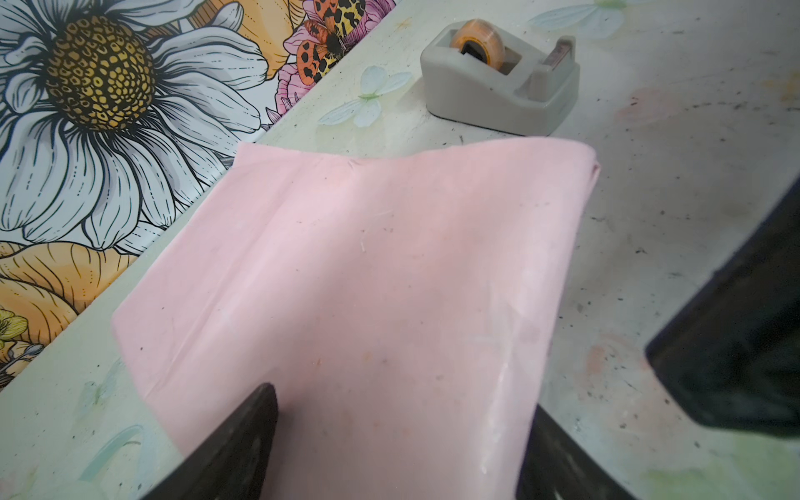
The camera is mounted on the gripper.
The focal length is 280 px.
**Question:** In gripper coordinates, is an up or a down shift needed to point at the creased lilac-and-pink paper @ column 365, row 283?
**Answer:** It's up.

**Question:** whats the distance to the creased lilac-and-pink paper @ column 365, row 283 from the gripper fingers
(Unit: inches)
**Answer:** 1.5 inches, roughly.

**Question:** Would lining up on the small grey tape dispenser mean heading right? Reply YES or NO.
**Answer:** YES

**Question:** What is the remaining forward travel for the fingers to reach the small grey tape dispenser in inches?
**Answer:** Still 6.7 inches.

